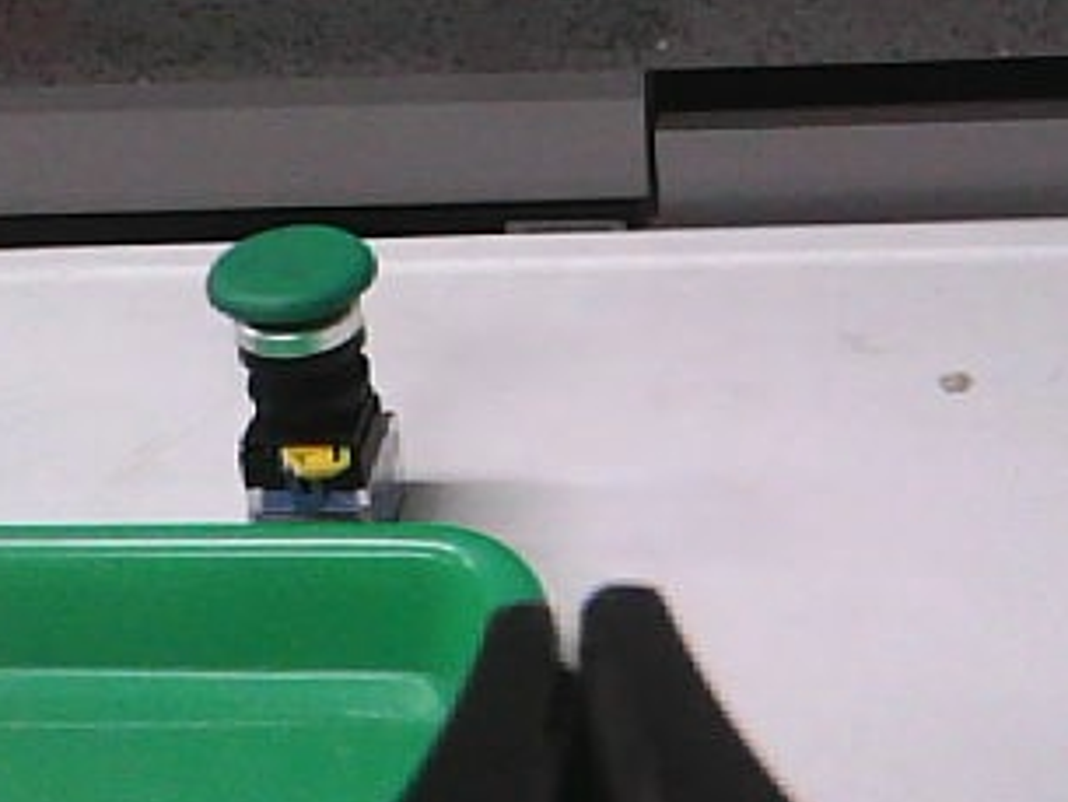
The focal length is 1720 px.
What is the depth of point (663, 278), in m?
0.527
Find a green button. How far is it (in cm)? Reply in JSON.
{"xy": [295, 278], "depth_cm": 38.3}
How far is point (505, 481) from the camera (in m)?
0.441
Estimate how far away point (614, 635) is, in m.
0.105
